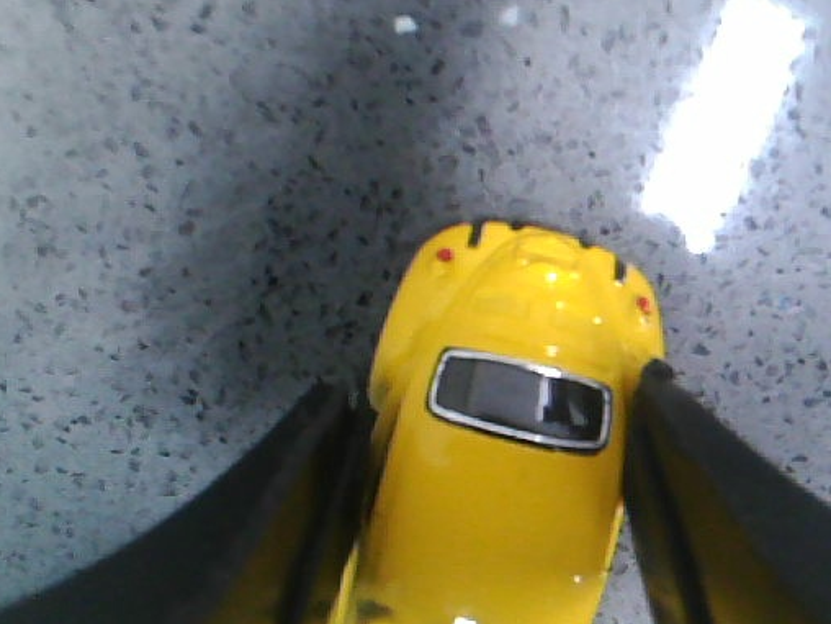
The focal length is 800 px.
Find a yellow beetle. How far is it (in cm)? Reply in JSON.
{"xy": [521, 334], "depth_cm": 11.5}
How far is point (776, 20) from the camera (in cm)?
13.4
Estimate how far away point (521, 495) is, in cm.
10.9
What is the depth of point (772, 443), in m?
0.15
